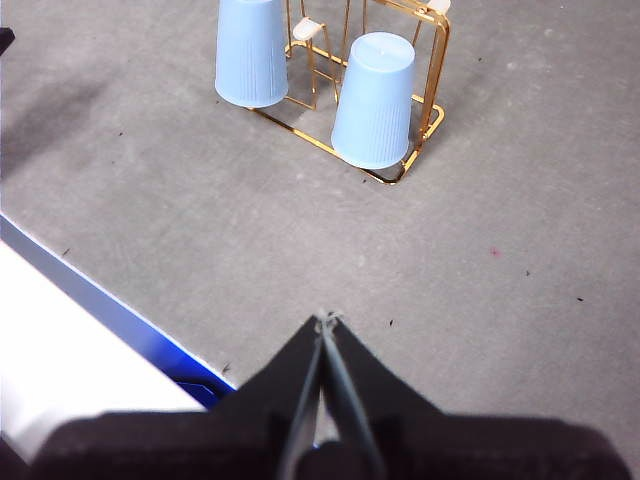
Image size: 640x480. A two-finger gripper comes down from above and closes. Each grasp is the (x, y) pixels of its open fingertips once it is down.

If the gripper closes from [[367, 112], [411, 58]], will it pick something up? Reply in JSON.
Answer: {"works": false, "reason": "blocked"}

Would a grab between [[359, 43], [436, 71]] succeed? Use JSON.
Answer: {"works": false, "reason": "slips"}

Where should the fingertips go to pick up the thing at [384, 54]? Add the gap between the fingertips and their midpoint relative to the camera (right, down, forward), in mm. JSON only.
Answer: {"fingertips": [[344, 63], [414, 100]], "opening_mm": 77, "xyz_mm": [46, -143, 412]}

